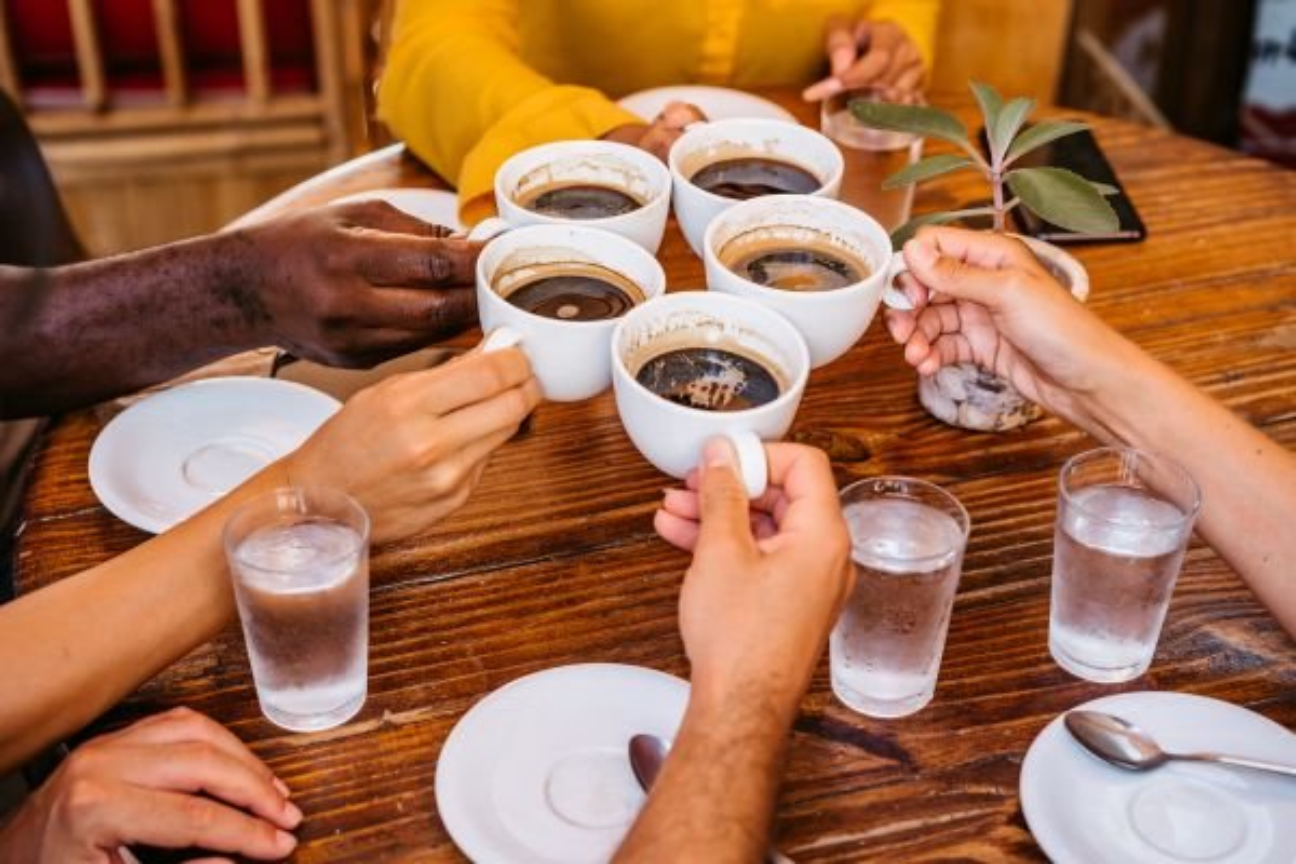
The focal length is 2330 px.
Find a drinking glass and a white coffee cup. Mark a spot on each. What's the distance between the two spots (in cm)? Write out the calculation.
Drinking glass: at (303, 603), depth ≈ 112.3 cm
White coffee cup: at (690, 424), depth ≈ 115.9 cm
Difference in the image plane ≈ 20.6 cm
Depth difference = 115.9 - 112.3 = 3.6 cm
Total distance = sqrt(difference in the image plane^2 + depth difference^2) = sqrt(20.6^2 + 3.6^2) = 20.9 cm
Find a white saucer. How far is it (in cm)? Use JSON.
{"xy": [199, 446], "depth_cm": 132.8}
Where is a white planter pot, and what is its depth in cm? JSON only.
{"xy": [986, 387], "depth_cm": 134.6}
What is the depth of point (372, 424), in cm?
117.8
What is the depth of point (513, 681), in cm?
117.0
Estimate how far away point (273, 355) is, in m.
1.45
